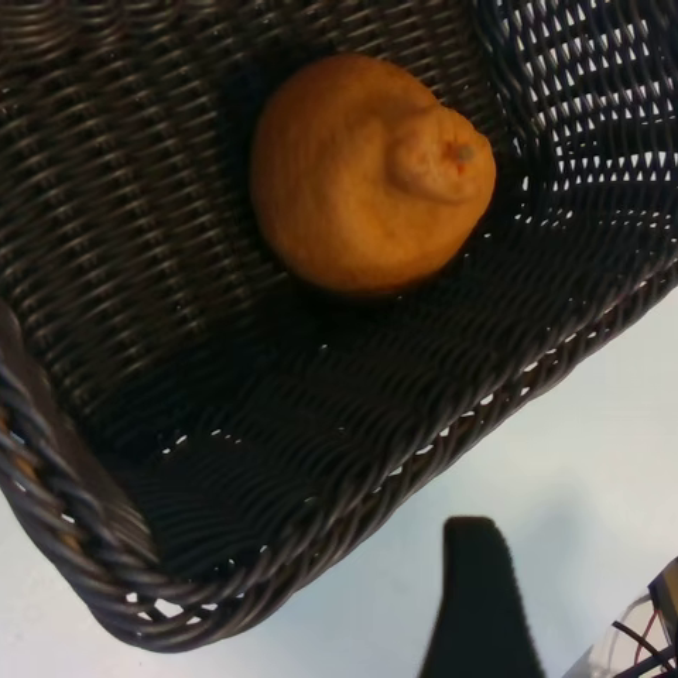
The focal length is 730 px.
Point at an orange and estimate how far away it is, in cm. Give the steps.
Position in the image: (366, 175)
Endpoints: (267, 104), (454, 255)
Size in the image = sqrt((454 - 267)^2 + (255 - 104)^2) = 240 px
Physical size: about 10.0 cm
Depth = focal length * physical size / size in the image = 730 * 10.0 / 240 = 30.4 cm
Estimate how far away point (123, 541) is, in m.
0.202
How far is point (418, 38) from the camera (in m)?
0.352
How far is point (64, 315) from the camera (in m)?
0.273
